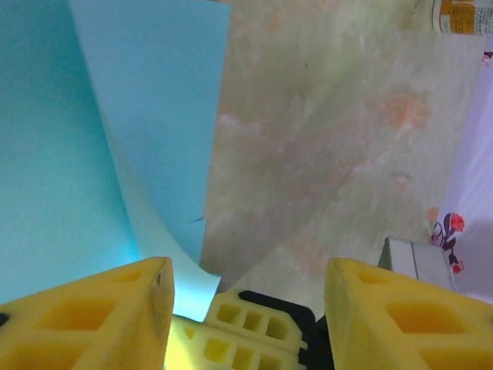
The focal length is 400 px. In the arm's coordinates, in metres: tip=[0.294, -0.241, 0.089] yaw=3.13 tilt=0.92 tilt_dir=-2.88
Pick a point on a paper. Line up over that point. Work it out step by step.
Paper: at (45, 219)
Going straight down, the gripper lands at: (85, 172)
Error right in the image ≈ -0.016 m
Error up in the image ≈ -0.012 m
Image right, in the arm's axes = (cos(yaw), sin(yaw)) = (cos(3.13), sin(3.13)) = (-1.000, 0.012)
Image up, in the arm's axes = (-sin(yaw), cos(yaw)) = (-0.012, -1.000)
Move = error right × image right + error up × image up = -0.016 × (-1.000, 0.012) + (-0.012) × (-0.012, -1.000) = (0.016, 0.012) m
New position = tip + move = (0.294, -0.241) + (0.016, 0.012) = (0.310, -0.229) m
Length of the move = √(0.016² + 0.012²) = 0.02000 m
Lined up already (within 0.02 m)? 0.02000 ≥ 0.02, so no
